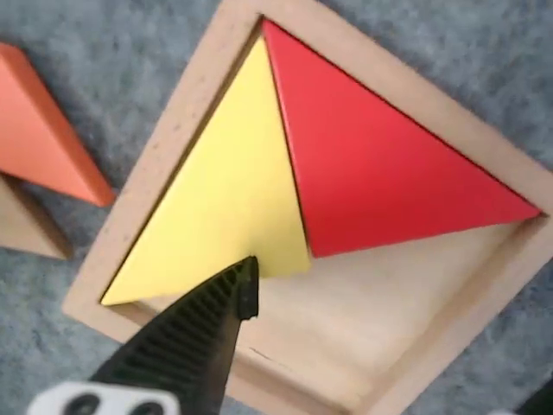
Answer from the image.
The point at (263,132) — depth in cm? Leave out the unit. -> 12.3
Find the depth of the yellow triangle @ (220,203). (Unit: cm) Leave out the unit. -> 13.2
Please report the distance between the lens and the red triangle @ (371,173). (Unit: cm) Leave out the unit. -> 12.2
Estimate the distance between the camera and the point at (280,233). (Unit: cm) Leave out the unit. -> 13.4
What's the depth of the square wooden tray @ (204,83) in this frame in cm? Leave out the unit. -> 12.0
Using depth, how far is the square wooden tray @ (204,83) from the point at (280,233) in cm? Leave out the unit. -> 5.4
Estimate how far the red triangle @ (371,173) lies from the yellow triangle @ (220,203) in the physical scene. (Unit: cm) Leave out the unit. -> 5.0
